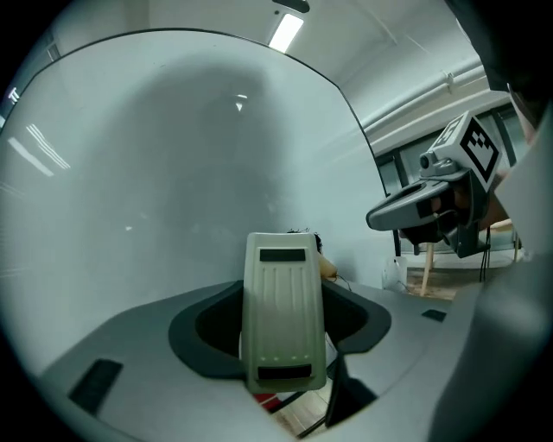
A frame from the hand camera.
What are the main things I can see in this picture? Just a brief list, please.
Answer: White board, pale ribbed object, grey gripper, handheld device with a marker cube, ceiling light, windows
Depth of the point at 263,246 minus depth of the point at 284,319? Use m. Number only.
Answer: 0.023
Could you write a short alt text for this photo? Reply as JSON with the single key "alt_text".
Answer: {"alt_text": "Fisheye view of a gripper in front of a large glossy white board, with another handheld gripper device bearing a black-and-white marker at the right."}
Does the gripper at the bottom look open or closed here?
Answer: Hard to tell; a pale ribbed object blocks the view
